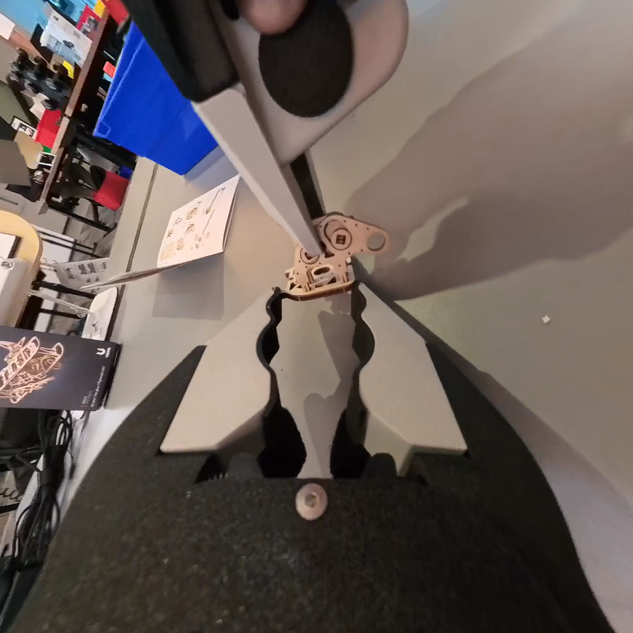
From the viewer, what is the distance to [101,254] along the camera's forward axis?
3686 mm

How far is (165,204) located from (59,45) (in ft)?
9.121

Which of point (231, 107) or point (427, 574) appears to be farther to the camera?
point (231, 107)

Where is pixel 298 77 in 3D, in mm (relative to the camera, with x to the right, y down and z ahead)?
(-5, -68, 75)

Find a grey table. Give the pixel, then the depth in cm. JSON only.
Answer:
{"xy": [513, 376], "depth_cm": 10.0}

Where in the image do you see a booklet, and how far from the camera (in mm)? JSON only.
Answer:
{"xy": [198, 226], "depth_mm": 307}

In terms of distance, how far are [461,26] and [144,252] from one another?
0.461m

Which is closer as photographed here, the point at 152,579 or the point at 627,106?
the point at 152,579

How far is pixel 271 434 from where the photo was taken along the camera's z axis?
0.242 feet

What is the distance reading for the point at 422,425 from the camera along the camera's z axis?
2.66 inches

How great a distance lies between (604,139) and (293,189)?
0.119 metres

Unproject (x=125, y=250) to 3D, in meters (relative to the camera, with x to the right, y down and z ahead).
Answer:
(-0.363, -0.125, 0.505)

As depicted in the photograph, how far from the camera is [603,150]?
0.327 ft

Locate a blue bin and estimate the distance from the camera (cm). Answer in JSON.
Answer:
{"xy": [150, 103], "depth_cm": 28.3}

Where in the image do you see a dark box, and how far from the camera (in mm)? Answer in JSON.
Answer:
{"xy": [51, 370], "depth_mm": 338}

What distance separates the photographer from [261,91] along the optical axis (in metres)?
0.077

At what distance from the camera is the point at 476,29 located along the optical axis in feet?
0.478

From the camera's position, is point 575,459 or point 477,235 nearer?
point 575,459

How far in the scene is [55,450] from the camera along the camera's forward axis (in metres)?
0.410

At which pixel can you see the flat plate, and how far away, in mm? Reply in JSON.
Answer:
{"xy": [322, 291], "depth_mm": 129}

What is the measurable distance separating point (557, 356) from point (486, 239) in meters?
0.055

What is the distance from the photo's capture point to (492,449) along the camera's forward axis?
0.205 ft
